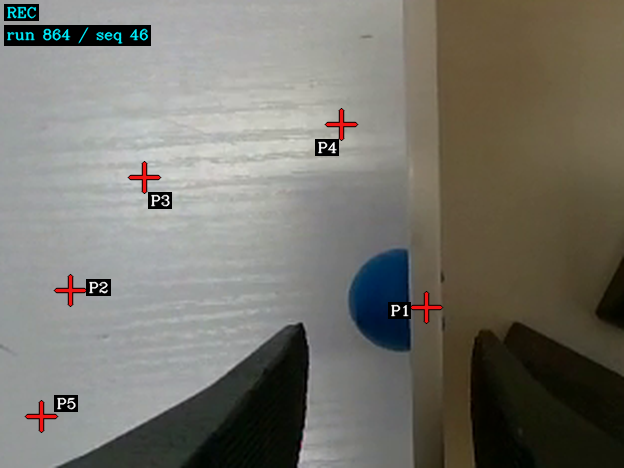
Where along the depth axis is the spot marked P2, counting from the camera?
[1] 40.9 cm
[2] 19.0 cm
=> [2]
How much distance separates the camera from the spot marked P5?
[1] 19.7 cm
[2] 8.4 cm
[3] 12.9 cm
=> [1]
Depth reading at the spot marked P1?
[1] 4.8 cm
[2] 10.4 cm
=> [2]
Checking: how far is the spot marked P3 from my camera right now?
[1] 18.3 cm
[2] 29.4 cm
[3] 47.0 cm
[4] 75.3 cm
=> [1]
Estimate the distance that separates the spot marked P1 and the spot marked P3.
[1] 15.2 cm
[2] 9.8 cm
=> [2]
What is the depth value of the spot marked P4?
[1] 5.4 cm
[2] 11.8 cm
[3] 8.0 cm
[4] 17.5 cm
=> [4]
